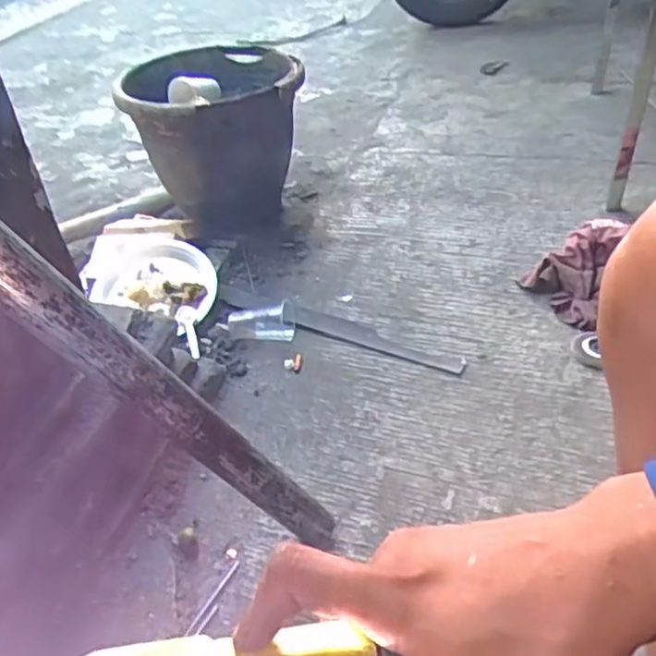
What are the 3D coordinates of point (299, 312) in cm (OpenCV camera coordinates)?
(-4.7, -2.6, 113.1)

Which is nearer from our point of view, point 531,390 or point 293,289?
point 531,390

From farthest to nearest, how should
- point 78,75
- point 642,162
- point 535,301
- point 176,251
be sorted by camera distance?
1. point 78,75
2. point 642,162
3. point 176,251
4. point 535,301

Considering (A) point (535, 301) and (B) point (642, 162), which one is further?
(B) point (642, 162)

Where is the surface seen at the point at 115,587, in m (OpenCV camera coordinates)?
(-0.240, 0.292, 0.759)

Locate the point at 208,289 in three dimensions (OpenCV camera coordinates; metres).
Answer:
(-0.204, -0.065, 1.147)

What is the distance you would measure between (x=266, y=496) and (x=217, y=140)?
75.3cm

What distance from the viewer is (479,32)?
6.992ft

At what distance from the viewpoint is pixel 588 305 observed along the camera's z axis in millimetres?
1039

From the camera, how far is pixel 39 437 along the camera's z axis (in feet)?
2.50

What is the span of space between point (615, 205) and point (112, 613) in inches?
44.59

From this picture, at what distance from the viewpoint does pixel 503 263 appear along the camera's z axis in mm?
1202

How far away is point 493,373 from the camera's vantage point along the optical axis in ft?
3.25

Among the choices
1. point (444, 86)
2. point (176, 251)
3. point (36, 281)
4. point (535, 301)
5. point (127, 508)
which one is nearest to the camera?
point (36, 281)

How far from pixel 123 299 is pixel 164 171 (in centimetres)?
29.8

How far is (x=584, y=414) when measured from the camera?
2.994ft

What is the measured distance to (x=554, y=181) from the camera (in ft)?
4.50

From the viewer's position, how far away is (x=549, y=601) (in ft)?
0.79

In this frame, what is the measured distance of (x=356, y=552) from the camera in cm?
79.6

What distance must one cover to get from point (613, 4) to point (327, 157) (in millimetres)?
1227

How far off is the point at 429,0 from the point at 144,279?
1.63 meters

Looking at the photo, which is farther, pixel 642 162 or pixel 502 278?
pixel 642 162

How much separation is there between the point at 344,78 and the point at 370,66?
126 millimetres
